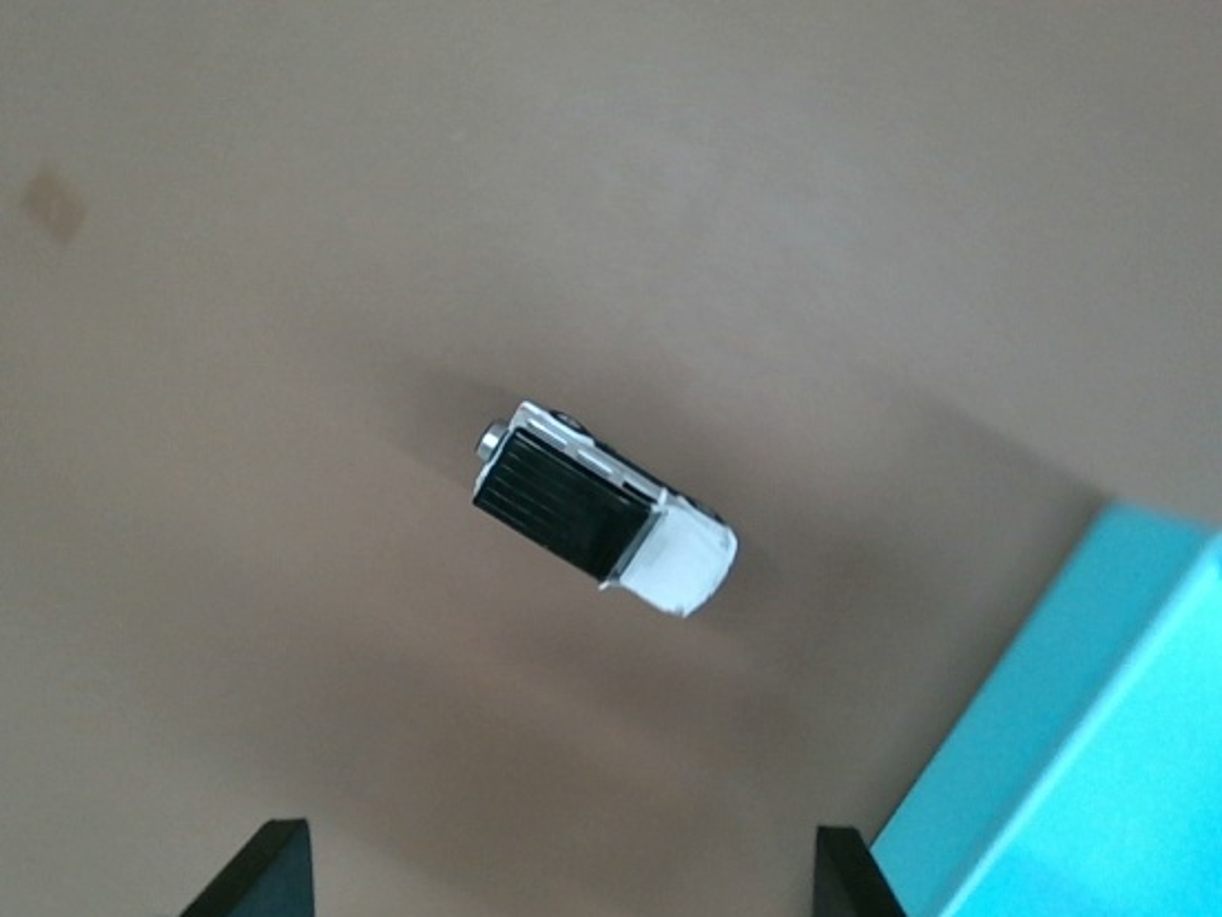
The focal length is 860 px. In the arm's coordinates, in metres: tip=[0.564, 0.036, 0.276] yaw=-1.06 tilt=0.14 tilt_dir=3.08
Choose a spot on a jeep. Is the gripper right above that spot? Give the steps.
Jeep: at (601, 510)
Where the gripper would land: (636, 551)
Gap right in the image ≈ -0.015 m
Gap up in the image ≈ 0.019 m
Image right, in the arm's axes = (cos(yaw), sin(yaw)) = (cos(-1.06), sin(-1.06)) = (0.489, -0.872)
Image up, in the arm's axes = (-sin(yaw), cos(yaw)) = (0.872, 0.489)
Move = gap right · image right + gap up · image up = -0.015 · (0.489, -0.872) + 0.019 · (0.872, 0.489) = (0.009, 0.022) m
Target = tip + move = (0.564, 0.036) + (0.009, 0.022) = (0.573, 0.058) m
Length of the move = √(0.009² + 0.022²) = 0.024 m
Lined up (within 0.02 m)? 0.024 ≥ 0.02, so no
